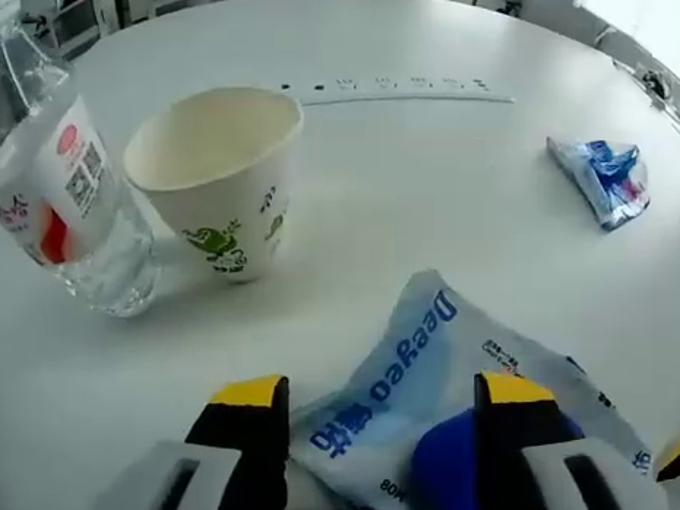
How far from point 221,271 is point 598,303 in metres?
0.243

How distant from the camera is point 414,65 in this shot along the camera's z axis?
1.035 ft

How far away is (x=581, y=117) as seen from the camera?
0.305m

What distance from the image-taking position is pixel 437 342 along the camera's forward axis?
0.131 m

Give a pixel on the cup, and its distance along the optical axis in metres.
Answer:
(214, 195), 0.099 metres

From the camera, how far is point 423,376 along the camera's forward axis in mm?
126

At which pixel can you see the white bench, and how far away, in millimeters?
(401,209), 193 millimeters

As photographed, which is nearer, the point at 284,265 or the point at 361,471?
the point at 361,471

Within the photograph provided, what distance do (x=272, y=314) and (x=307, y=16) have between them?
50.8 centimetres

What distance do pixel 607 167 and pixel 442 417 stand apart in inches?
10.57

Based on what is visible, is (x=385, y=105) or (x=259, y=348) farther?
(x=385, y=105)

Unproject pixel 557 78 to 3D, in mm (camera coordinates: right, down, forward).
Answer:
(377, -317, 378)

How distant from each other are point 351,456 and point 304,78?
0.319 m

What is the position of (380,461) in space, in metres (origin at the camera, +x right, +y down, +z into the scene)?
(0.014, 0.089, 0.111)

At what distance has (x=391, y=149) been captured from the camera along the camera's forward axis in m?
0.224

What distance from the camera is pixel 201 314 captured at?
0.496 ft

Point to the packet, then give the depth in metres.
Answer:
(606,180), 0.204 metres

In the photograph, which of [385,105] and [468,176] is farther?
[385,105]

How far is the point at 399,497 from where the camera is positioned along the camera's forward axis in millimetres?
102

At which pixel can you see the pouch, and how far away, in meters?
(408,377), 0.122 meters

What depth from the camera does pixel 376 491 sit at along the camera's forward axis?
103 mm

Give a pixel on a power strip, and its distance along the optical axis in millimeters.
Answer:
(395, 88), 277 millimeters

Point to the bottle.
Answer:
(57,195)
